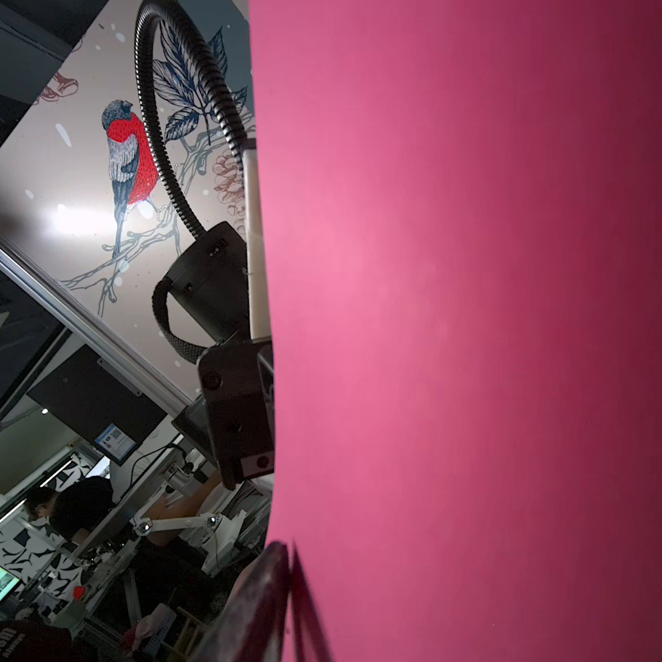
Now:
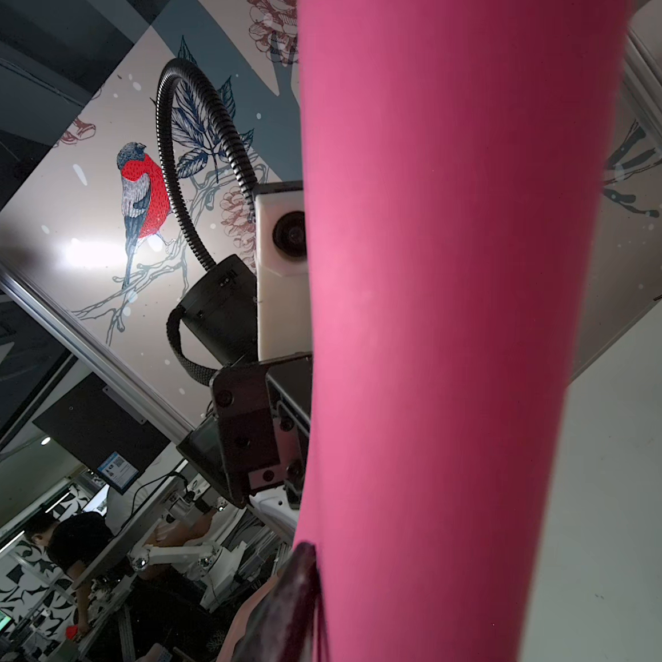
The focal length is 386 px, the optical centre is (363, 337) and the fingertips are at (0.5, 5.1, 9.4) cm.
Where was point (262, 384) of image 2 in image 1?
[253, 365]
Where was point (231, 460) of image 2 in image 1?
[221, 446]
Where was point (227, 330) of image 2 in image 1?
[219, 304]
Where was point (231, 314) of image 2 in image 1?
[223, 286]
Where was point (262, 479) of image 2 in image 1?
[255, 466]
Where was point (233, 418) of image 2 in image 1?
[222, 402]
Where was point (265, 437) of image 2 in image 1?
[258, 422]
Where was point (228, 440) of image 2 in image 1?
[218, 425]
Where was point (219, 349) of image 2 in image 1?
[210, 324]
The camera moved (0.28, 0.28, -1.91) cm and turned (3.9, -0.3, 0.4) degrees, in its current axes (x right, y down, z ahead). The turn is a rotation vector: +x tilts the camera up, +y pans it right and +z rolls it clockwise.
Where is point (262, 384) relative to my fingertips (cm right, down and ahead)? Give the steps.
Match in image 1: (253, 365)
Lens distortion: small, but non-square pixels can throw off triangulation
Depth ~ 18.8 cm
Right of the camera ~ -4.9 cm
Down from the camera ~ 2.1 cm
Offset = (right, down, depth) - fingertips = (-4.9, 2.1, 18.8) - (0.5, 5.1, 9.4) = (-5.4, -3.0, 9.4) cm
Between the fingers? no
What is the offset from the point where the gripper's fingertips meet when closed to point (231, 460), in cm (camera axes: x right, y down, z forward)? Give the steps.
Match in image 1: (221, 446)
Lens distortion: small, but non-square pixels can throw off triangulation
Depth ~ 19.3 cm
Right of the camera ~ -6.6 cm
Down from the camera ~ 5.8 cm
Offset = (right, down, depth) - fingertips = (-6.6, 5.8, 19.3) - (0.5, 5.1, 9.4) = (-7.1, 0.7, 9.9) cm
Between the fingers? no
